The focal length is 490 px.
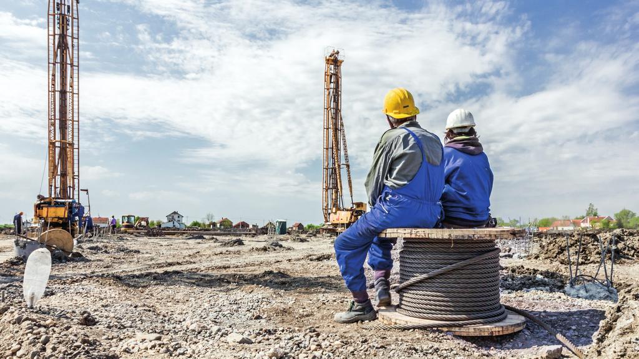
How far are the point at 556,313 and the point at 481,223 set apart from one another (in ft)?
3.38

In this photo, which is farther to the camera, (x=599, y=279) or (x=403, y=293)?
(x=599, y=279)

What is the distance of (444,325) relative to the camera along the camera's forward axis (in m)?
3.36

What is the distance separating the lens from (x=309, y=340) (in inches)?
125

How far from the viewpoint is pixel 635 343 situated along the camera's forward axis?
2.51 m

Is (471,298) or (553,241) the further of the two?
(553,241)

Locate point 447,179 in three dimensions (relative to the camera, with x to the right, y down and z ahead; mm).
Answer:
(1024, 0, 3912)

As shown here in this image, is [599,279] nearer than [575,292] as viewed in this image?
No

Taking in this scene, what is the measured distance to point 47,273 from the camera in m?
4.08

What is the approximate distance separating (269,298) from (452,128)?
235 cm

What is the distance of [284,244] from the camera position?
20484mm

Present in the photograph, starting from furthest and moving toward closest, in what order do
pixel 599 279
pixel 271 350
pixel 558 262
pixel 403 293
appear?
1. pixel 558 262
2. pixel 599 279
3. pixel 403 293
4. pixel 271 350

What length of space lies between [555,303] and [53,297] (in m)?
4.93

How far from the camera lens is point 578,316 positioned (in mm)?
4043

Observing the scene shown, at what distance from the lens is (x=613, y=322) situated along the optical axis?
2855mm

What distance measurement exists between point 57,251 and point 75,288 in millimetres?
5702

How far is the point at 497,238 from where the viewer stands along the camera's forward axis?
129 inches

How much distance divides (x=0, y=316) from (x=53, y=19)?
27646 mm

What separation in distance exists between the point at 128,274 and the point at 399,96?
6.46 m

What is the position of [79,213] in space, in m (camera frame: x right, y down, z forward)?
(-10.24, 1.44, 20.80)

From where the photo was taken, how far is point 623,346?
253 cm

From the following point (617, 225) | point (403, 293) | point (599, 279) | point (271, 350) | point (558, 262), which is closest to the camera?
point (271, 350)

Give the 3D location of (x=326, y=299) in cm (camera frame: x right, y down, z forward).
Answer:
(7, 119, 486)
